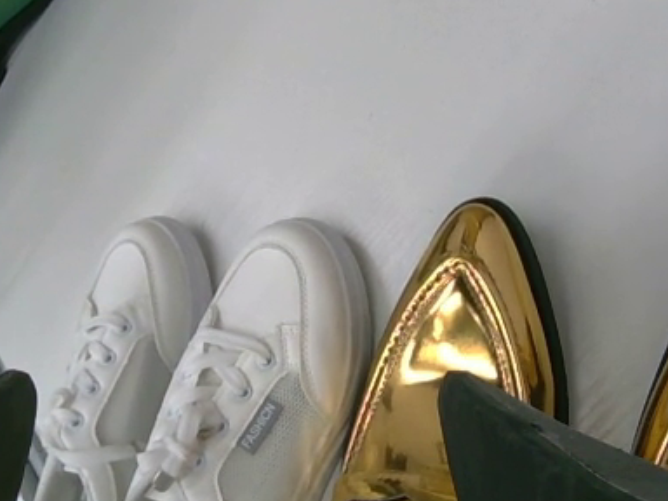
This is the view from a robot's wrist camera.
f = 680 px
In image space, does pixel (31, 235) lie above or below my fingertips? Pixel (31, 235) appears above the fingertips in the picture.
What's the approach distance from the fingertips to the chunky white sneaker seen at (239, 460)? 0.067 m in the pointing direction.
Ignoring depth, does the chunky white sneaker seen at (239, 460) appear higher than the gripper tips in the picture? No.
